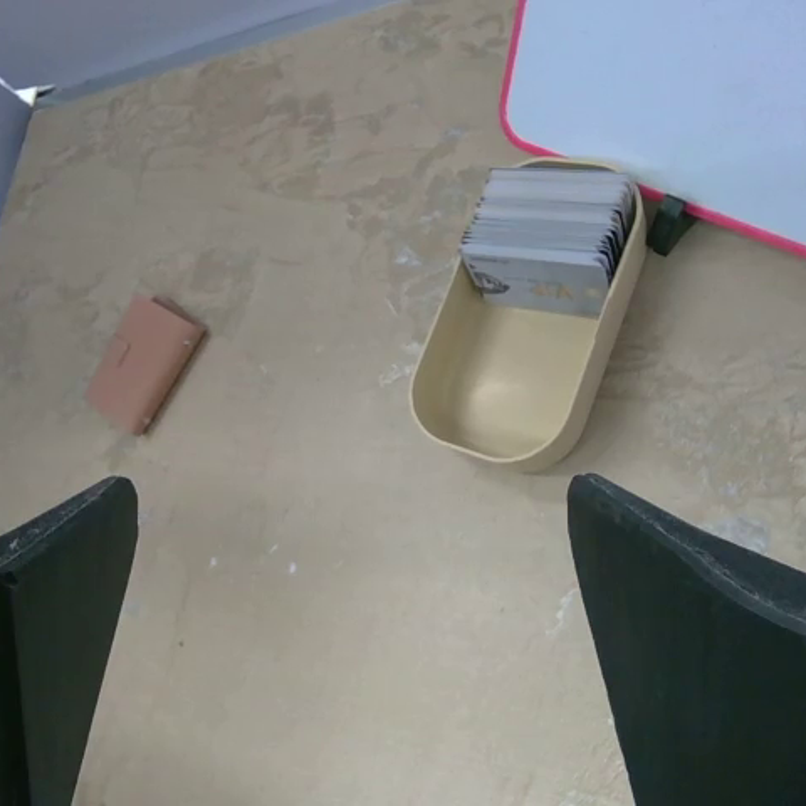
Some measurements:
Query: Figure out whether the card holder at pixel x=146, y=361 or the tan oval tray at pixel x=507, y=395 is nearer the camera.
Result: The tan oval tray.
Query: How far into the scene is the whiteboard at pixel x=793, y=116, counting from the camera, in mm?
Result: 355 millimeters.
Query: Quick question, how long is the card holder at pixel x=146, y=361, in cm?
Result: 11.2 centimeters.
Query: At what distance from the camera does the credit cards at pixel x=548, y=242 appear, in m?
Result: 0.412 meters.
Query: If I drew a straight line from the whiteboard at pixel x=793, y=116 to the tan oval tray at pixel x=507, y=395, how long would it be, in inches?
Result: 8.2 inches.
